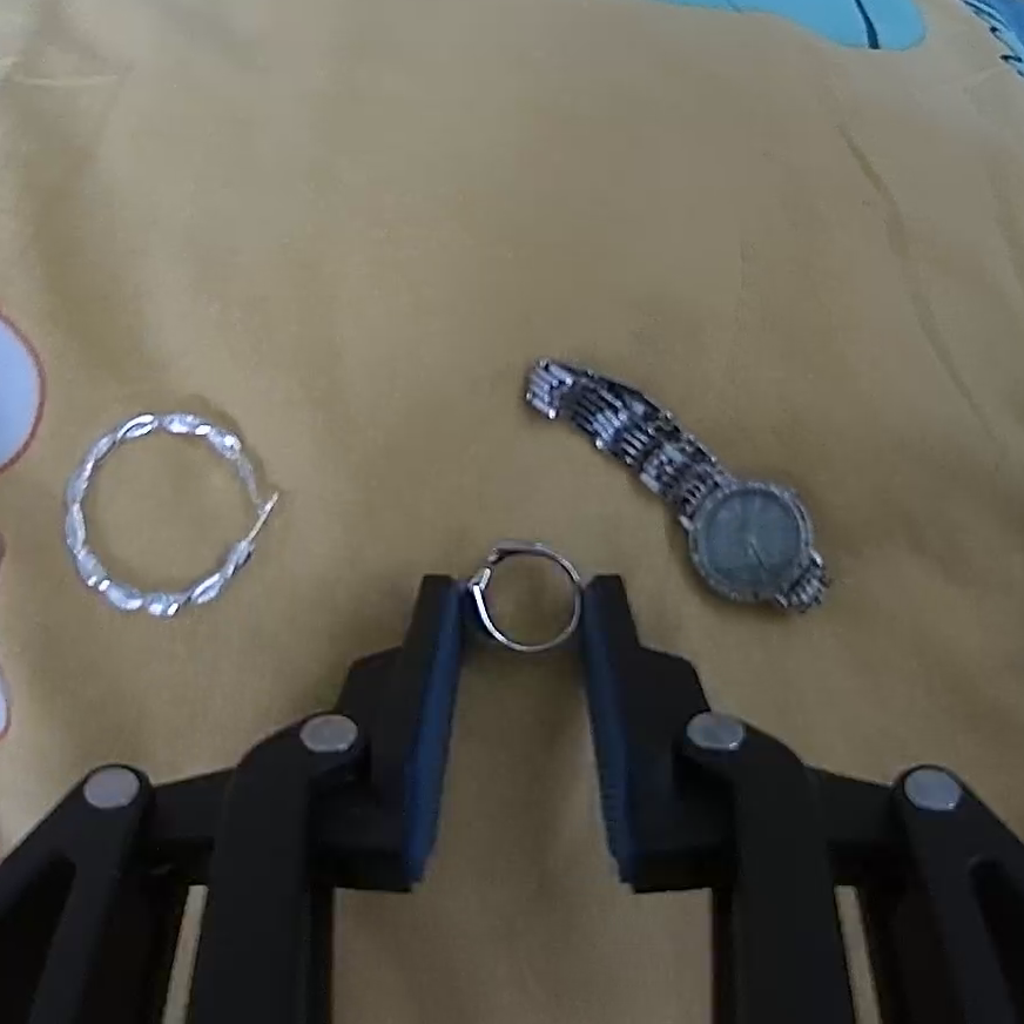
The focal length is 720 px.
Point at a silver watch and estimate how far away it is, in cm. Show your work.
Position in the image: (752, 531)
Edge pixels: (581, 367), (815, 604)
Size in the image = √((815 − 581)² + (604 − 367)²) = 333 px
Physical size ≈ 6.4 cm
Distance from the camera = focal length × physical size ÷ size in the image = 720 × 6.4 ÷ 333 = 13.8 cm
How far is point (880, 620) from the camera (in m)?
0.123
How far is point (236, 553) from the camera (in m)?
0.116
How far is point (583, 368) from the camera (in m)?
0.140
